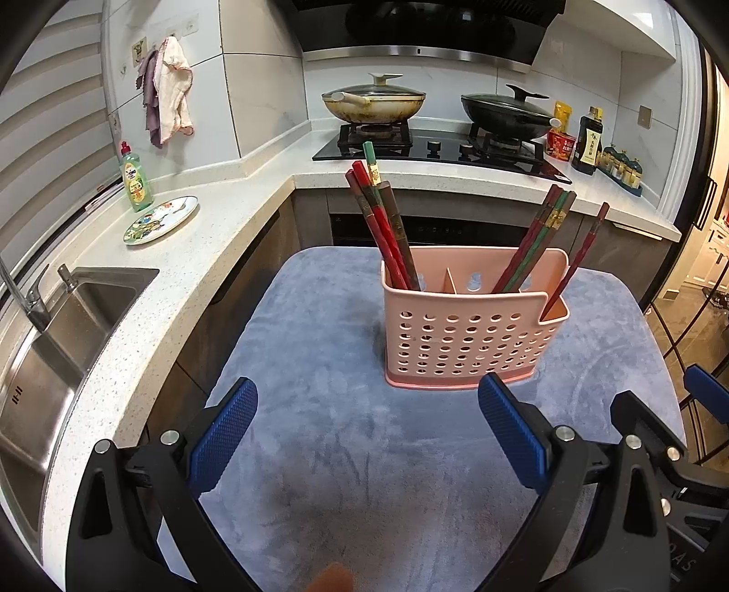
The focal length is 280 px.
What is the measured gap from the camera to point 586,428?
0.736 feet

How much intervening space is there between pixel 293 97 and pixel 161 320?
0.954 metres

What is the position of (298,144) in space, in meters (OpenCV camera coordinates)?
(-0.238, -0.539, 0.876)

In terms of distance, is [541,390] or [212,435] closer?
[212,435]

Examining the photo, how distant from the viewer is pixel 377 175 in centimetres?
21.8

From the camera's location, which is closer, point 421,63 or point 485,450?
point 485,450

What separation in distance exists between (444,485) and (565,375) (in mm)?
207

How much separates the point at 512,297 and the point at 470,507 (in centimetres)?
20.0

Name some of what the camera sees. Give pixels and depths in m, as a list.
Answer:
- pink perforated utensil holder [460, 337]: 0.234 m
- single red chopstick [578, 256]: 0.221 m
- blue-grey plush mat [356, 437]: 0.262 m

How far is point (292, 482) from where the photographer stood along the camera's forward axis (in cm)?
22.7

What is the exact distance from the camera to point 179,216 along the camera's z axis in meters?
0.499

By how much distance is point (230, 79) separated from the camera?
1.562 feet

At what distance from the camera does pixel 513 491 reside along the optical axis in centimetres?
19.8

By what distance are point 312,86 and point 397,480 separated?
1288 mm

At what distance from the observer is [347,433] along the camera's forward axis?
26.6 cm

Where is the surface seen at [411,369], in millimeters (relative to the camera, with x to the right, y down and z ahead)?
(47, 76, 278)

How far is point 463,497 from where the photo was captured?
204mm
